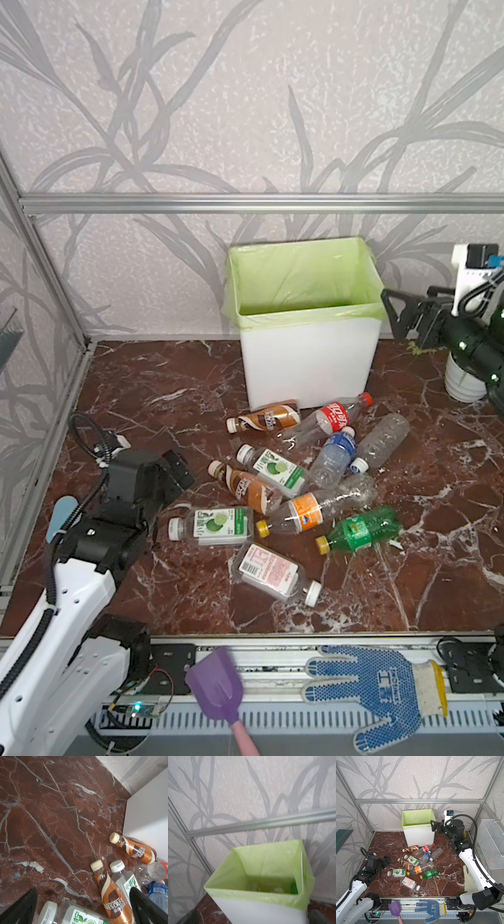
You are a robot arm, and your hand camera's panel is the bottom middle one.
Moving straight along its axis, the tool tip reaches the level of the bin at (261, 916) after 142mm.
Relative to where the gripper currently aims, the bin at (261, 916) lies 28mm to the right and 207mm down.
